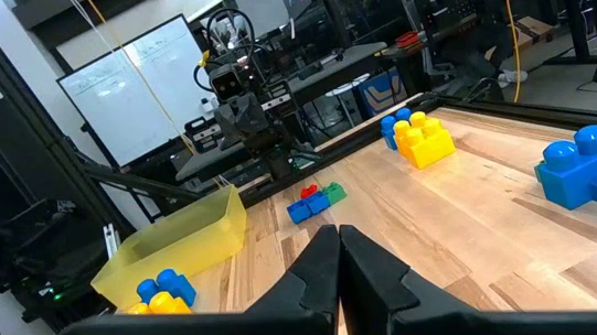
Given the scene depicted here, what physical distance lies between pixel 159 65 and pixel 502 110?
3.29 m

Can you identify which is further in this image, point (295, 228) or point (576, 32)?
point (576, 32)

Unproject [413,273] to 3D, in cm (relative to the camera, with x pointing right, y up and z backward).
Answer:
(2.4, -2.2, -7.2)

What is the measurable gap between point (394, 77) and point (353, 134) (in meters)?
2.82

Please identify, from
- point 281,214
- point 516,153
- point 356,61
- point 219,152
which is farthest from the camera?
point 219,152

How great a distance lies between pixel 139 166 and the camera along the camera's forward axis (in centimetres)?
348.7

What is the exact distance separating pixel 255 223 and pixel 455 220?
37.9 cm

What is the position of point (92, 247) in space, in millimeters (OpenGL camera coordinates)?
(-455, -177, -792)

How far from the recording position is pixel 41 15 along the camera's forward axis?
3.24 metres

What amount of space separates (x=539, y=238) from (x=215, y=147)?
1.585 ft

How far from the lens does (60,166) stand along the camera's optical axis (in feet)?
2.28

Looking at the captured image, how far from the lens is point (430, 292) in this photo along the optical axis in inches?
2.52

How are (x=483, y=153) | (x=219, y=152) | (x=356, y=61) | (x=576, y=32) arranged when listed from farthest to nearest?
(x=576, y=32), (x=219, y=152), (x=356, y=61), (x=483, y=153)

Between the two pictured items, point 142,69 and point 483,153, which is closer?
point 483,153

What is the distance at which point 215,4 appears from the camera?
3622 mm

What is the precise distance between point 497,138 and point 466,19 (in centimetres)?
223.7

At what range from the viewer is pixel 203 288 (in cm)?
53.4

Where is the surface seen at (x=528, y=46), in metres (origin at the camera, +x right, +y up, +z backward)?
(2.590, 1.364, -3.996)

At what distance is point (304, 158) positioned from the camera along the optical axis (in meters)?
0.82

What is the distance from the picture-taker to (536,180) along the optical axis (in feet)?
1.27

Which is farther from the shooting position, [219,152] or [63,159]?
[219,152]

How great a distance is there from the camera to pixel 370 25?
4060 mm

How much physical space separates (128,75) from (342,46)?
2.40 meters
